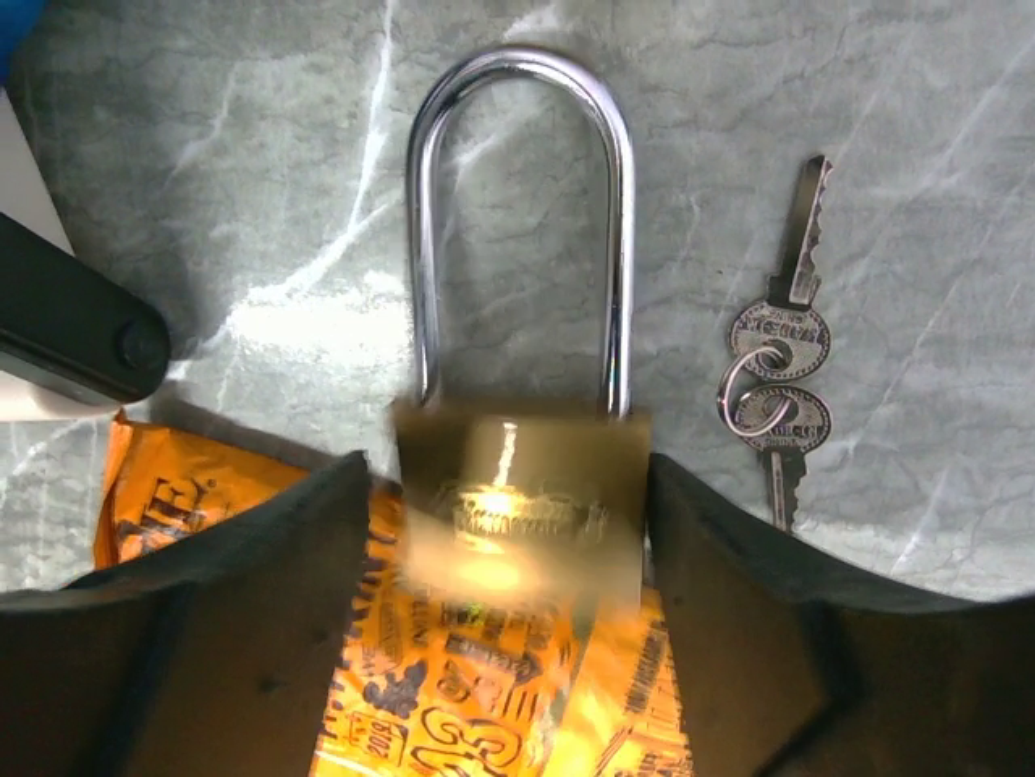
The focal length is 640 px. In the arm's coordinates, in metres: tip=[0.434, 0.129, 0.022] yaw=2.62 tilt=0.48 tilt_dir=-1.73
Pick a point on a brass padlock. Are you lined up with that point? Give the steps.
Brass padlock: pixel (523, 489)
Where the gripper would land: (506, 463)
Gap right in the picture ≈ 0.007 m
Gap up in the picture ≈ 0.003 m
Picture right, in the arm's axes = (cos(yaw), sin(yaw)) = (cos(2.62), sin(2.62)) = (-0.867, 0.498)
Picture up, in the arm's axes = (-sin(yaw), cos(yaw)) = (-0.498, -0.867)
Move = gap right × picture right + gap up × picture up = 0.007 × (-0.867, 0.498) + 0.003 × (-0.498, -0.867) = (-0.008, 0.001) m
New position = tip + move = (0.434, 0.129) + (-0.008, 0.001) = (0.426, 0.130) m
Distance to move = √((-0.008)² + 0.001²) = 0.008 m
Lined up (within 0.02 m)? 0.008 < 0.02, so yes
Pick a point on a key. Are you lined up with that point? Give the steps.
Key: pixel (785, 322)
Where the gripper would land: (506, 463)
Gap right in the picture ≈ 0.058 m
Gap up in the picture ≈ 0.036 m
Picture right, in the arm's axes = (cos(yaw), sin(yaw)) = (cos(2.62), sin(2.62)) = (-0.867, 0.498)
Picture up, in the arm's axes = (-sin(yaw), cos(yaw)) = (-0.498, -0.867)
Move = gap right × picture right + gap up × picture up = 0.058 × (-0.867, 0.498) + 0.036 × (-0.498, -0.867) = (-0.068, -0.002) m
New position = tip + move = (0.434, 0.129) + (-0.068, -0.002) = (0.366, 0.127) m
Distance to move = √((-0.068)² + (-0.002)²) = 0.068 m
Lined up (within 0.02 m)? 0.068 ≥ 0.02, so no
